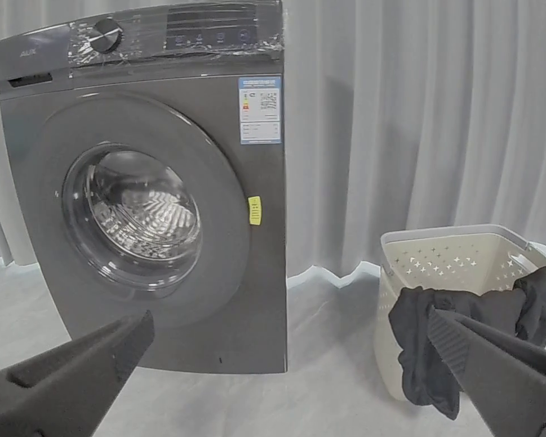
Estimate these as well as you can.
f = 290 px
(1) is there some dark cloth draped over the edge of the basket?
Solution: yes, dark cloth is hanging over the basket's edge.
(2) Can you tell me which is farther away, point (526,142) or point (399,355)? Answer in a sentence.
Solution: Point (526,142) lies farther out.
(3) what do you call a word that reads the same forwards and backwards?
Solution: a word that reads the same both ways is called a palindrome.
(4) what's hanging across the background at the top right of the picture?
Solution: a pale grey curtain
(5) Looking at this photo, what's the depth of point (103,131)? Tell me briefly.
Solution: 17.7 in, roughly.
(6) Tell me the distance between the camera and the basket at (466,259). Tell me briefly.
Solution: 28.8 in, roughly.
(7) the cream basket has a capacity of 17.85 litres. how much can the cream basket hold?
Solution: the cream basket can hold 17.85 litres.
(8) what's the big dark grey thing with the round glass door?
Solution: a washing machine
